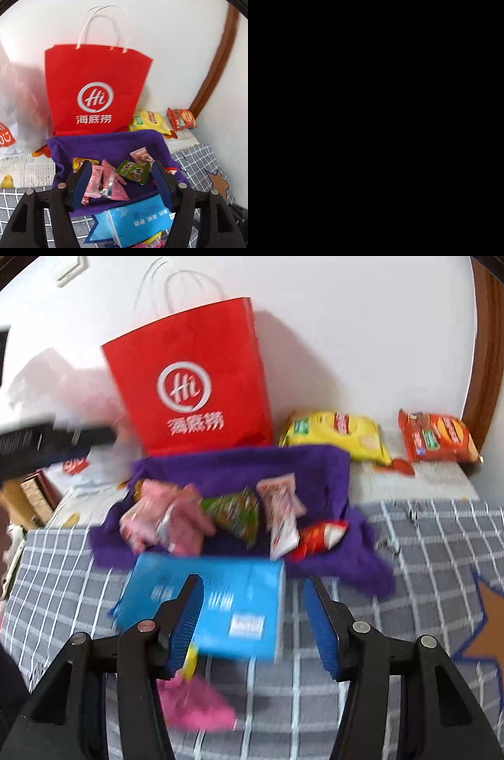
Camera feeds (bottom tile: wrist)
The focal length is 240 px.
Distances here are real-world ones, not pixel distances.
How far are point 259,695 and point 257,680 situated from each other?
0.053ft

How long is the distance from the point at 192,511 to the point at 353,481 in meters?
0.24

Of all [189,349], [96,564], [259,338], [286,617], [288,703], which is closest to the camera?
[288,703]

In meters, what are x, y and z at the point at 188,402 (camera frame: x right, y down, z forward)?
(-0.097, -0.163, 0.334)

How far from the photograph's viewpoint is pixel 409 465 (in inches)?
13.98

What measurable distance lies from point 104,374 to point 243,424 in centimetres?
33.5

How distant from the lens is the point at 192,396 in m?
0.33

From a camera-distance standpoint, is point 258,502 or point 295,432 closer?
point 258,502

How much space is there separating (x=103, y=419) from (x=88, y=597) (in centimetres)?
30.2

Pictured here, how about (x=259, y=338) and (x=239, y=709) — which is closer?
(x=239, y=709)

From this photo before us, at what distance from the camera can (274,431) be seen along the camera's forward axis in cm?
45.9

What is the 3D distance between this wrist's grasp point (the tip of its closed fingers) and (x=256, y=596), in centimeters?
6.3

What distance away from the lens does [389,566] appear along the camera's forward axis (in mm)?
231

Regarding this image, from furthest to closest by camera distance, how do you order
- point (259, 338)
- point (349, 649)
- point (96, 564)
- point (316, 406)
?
point (316, 406) → point (259, 338) → point (96, 564) → point (349, 649)

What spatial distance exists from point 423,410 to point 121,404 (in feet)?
2.06

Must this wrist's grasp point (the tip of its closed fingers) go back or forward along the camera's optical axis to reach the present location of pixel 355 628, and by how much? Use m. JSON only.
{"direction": "back", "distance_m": 0.057}

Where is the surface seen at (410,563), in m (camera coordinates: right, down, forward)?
(0.184, 0.062, 0.229)

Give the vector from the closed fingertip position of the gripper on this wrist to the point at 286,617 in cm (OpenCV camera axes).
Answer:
(3.2, 6.7, 9.5)

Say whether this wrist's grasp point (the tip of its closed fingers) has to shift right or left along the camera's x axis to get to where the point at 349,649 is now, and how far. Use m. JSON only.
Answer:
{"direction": "right", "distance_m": 0.030}

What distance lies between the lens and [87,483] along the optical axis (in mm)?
419

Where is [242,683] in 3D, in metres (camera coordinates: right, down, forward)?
(-0.009, 0.164, 0.179)

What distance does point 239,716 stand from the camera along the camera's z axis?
0.16 meters

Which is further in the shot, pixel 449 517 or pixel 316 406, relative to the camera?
pixel 316 406

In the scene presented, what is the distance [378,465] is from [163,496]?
0.34 meters

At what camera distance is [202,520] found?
0.28m

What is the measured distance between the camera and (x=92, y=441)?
0.14 meters

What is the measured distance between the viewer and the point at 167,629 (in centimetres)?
7.3
